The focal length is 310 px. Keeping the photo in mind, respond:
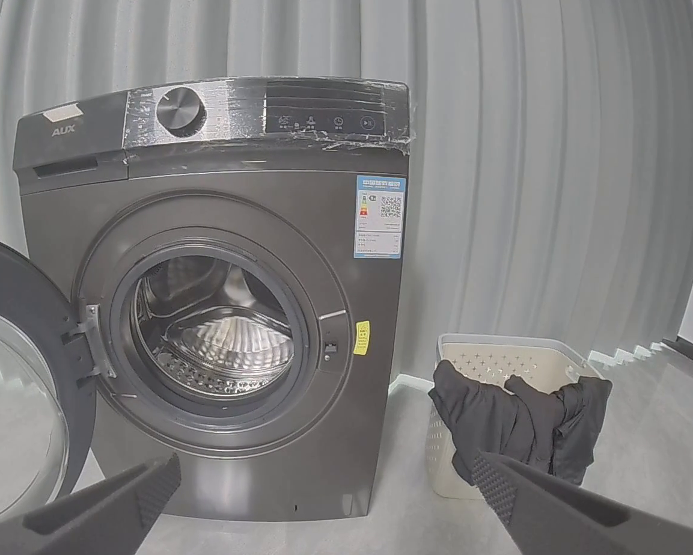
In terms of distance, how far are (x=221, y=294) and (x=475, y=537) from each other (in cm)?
83.1

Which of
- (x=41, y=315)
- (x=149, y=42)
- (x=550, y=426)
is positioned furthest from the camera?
(x=149, y=42)

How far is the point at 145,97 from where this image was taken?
33.4cm

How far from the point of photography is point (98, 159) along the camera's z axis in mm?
335

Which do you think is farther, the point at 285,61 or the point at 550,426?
the point at 285,61

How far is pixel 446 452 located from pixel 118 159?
0.817 m

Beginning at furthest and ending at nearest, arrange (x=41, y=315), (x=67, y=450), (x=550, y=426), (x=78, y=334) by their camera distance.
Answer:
(x=550, y=426) > (x=78, y=334) > (x=41, y=315) > (x=67, y=450)

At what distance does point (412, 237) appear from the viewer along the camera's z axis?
104.0 cm

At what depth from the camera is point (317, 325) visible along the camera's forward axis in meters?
0.459

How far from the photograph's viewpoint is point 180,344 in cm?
72.2

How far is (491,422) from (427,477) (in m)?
0.332

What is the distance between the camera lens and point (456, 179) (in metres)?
0.983

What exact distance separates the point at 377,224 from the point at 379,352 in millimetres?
194

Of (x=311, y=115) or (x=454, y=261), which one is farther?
(x=454, y=261)

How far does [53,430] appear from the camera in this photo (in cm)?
27.1

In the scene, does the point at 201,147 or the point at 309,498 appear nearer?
the point at 201,147

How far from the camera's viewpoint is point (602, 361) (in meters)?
1.336

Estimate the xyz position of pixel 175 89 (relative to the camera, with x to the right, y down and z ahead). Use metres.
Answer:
(-0.211, -0.244, 0.330)

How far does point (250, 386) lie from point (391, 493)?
1.510 feet

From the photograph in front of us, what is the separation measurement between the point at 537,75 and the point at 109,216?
1.325 meters

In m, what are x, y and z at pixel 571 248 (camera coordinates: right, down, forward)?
(0.922, -0.132, 1.137)

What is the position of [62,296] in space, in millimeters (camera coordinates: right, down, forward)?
(-409, 20, 345)

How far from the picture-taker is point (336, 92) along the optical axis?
0.371 metres
